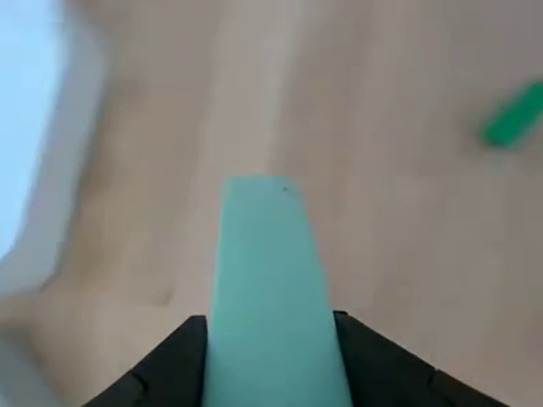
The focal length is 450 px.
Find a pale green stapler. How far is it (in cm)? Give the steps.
Pixel: (267, 303)
Opposite edges: (208, 335), (336, 335)
Apparent size = 336 - 208 = 128 px
True size ~ 2.7 cm
Depth = focal length * true size / apparent size = 450 * 2.7 / 128 = 9.5 cm
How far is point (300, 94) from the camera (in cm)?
27.9
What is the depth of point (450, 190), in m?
0.259
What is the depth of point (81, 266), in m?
0.303
